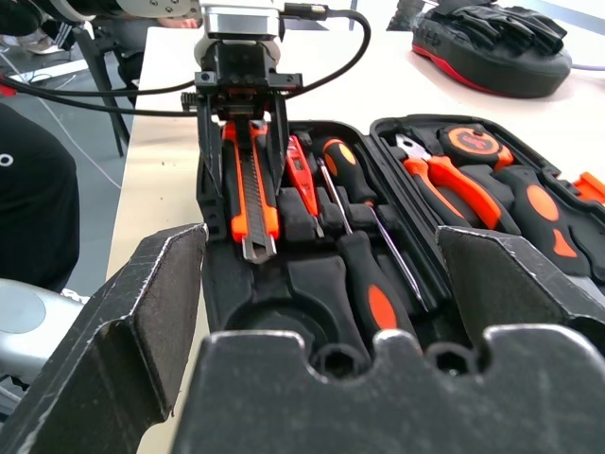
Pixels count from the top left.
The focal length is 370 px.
quick q: the spot at pixel (552, 199) under 10 cm from the cam? Write 1 for yes and 0 for no.
Answer: 0
Depth reading at the spot at pixel (178, 221)? Reply in plain English.
Answer: Close to 27.3 cm.
As seen in the photo, which lies farther from the camera: the spot at pixel (416, 315) or the spot at pixel (145, 356)? Reply in plain English.
Answer: the spot at pixel (416, 315)
Give the 3D distance separating the spot at pixel (552, 199) and the spot at pixel (416, 315). Reply in plain English.
Answer: 16.6 cm
